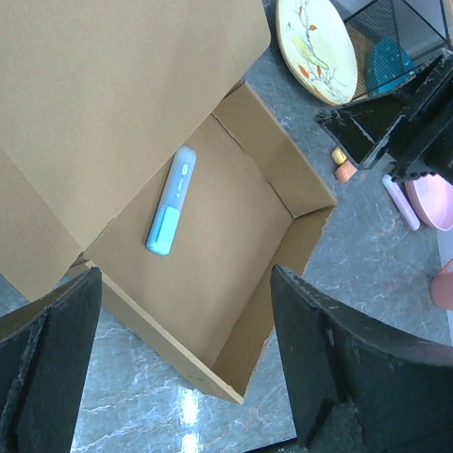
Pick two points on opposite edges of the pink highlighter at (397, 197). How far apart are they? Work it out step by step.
Physical span ≈ 11.8 cm
Endpoints: (384, 175), (417, 229)
Span in pixels = √((417 - 384)² + (229 - 175)²) = 63 px
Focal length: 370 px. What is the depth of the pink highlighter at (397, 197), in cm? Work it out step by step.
Depth = focal length · physical span / span in pixels = 370 · 11.8 / 63 = 69.3 cm
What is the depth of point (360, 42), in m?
0.663
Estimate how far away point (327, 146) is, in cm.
57.1
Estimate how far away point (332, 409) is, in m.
0.084
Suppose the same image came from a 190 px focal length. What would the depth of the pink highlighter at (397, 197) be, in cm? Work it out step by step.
Depth = focal length · physical span / span in pixels = 190 · 11.8 / 63 = 35.6 cm
